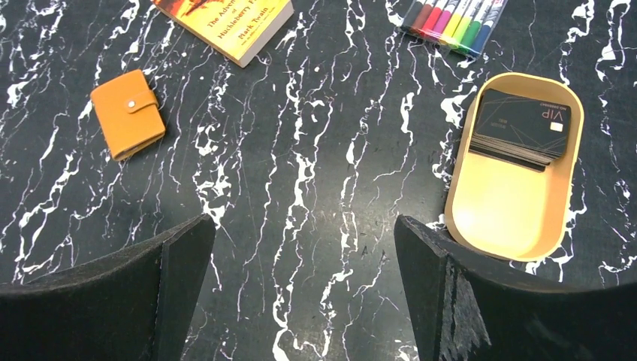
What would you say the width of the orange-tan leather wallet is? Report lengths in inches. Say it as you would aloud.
three inches
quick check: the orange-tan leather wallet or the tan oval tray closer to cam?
the tan oval tray
